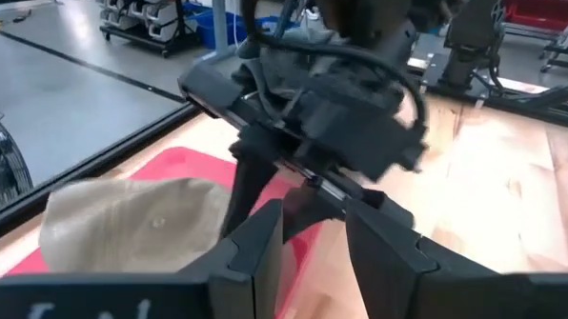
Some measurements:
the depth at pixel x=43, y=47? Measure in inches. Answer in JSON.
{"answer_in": 122.9}
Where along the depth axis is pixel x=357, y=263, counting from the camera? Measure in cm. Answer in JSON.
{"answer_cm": 9.1}
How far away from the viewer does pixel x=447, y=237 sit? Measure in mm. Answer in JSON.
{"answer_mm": 343}
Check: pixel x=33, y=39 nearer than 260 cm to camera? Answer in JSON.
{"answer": false}
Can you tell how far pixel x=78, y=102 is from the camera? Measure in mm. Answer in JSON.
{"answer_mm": 2290}
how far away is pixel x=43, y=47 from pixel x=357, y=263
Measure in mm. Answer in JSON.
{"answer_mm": 4073}
